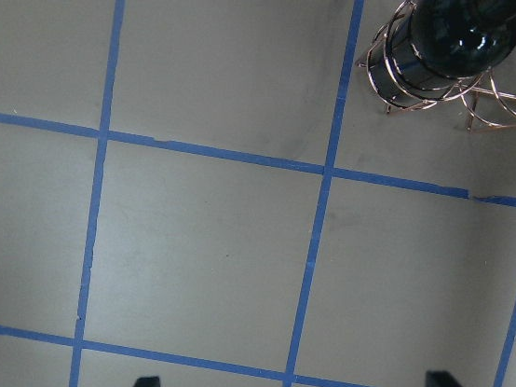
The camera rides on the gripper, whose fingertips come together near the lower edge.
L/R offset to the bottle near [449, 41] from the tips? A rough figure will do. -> 11 centimetres right
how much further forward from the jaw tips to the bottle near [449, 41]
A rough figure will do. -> 14 centimetres
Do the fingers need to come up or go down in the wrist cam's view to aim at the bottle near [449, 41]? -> up
